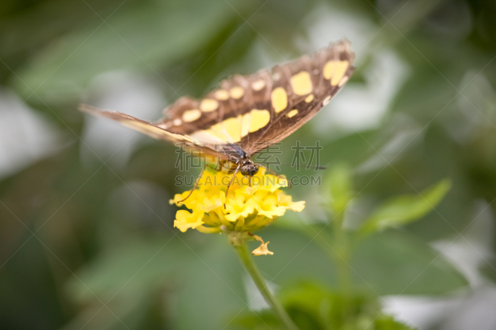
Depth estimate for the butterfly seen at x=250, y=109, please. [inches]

6 in

